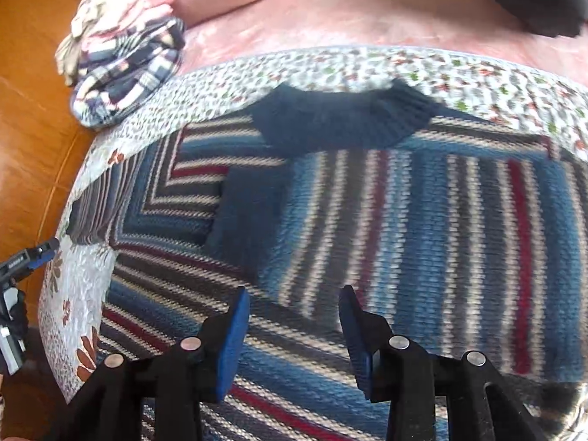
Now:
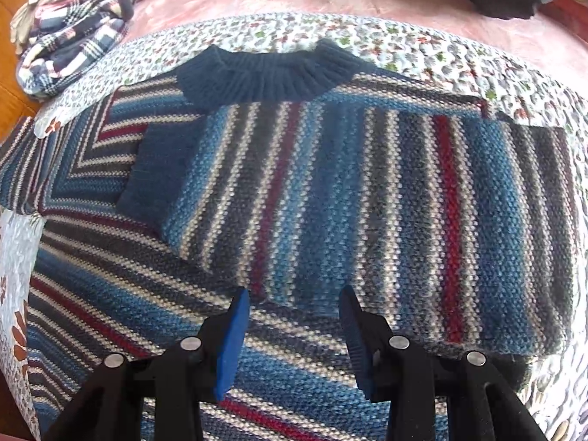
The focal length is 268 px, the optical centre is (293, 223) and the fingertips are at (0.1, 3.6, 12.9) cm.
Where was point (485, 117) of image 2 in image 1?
[551, 159]
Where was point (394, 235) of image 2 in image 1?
[479, 282]
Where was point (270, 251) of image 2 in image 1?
[368, 300]
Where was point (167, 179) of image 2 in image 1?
[258, 225]
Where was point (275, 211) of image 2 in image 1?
[373, 262]
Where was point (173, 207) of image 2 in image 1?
[269, 255]
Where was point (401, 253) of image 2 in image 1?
[483, 298]
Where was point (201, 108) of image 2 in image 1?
[284, 151]
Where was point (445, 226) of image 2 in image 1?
[518, 271]
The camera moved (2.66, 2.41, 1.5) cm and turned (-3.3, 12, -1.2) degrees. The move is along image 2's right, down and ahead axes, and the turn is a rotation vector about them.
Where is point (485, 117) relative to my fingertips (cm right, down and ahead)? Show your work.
Match in image 1: (551, 159)
Lens distortion: too large to triangulate
Depth by eye ≈ 15.5 cm
Right of the camera ≈ 14.8 cm
Down from the camera ≈ -8.2 cm
From the fingertips = (right, down, depth) − fingertips = (14.8, -8.2, 15.5) − (0.1, 3.6, 12.9) = (14.7, -11.8, 2.6) cm
Between the fingers? no
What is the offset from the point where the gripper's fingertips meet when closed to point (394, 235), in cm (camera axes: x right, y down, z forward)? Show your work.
Match in image 1: (479, 282)
Lens distortion: too large to triangulate
Depth by eye ≈ 14.6 cm
Right of the camera ≈ 5.8 cm
Down from the camera ≈ 0.7 cm
From the fingertips = (right, down, depth) − fingertips = (5.8, 0.7, 14.6) − (0.1, 3.6, 12.9) = (5.7, -2.9, 1.7) cm
Between the fingers? no
